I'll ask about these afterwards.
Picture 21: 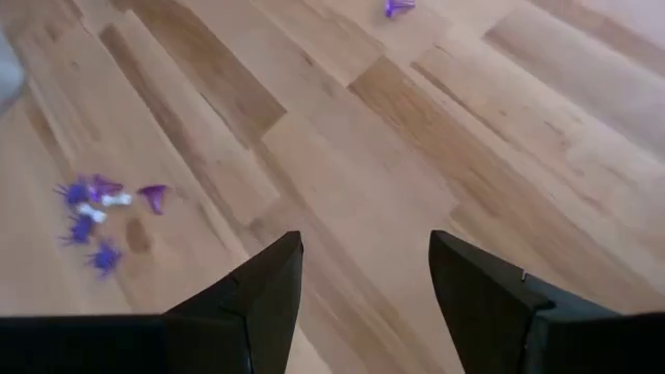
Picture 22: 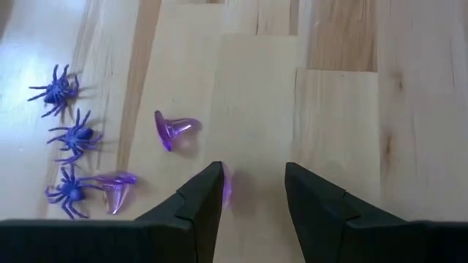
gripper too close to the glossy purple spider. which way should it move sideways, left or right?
Right.

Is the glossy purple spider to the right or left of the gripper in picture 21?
Left.

